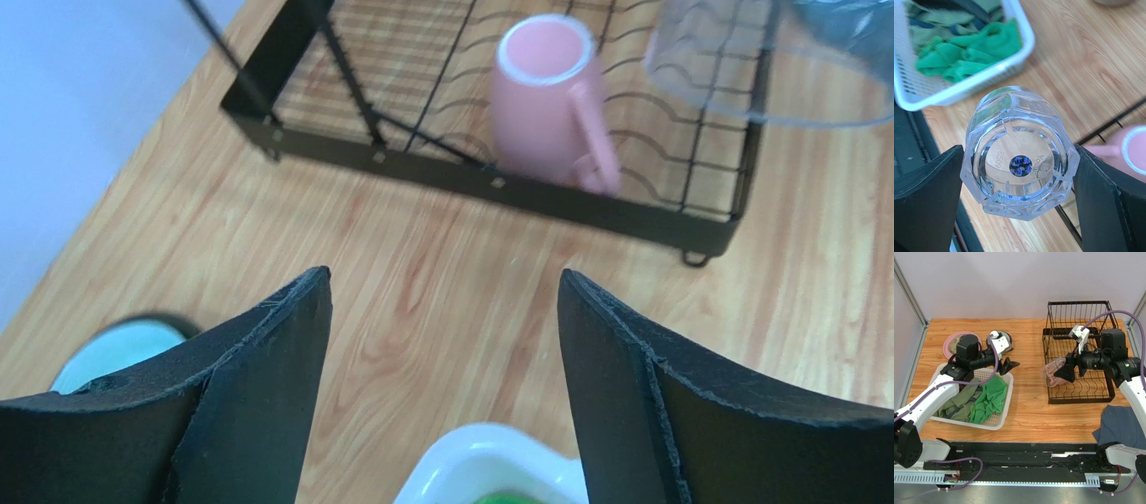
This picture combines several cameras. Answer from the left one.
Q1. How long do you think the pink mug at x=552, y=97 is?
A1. 0.112 m.

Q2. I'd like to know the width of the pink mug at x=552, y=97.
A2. 0.073 m.

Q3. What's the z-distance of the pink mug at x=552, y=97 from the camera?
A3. 0.331 m.

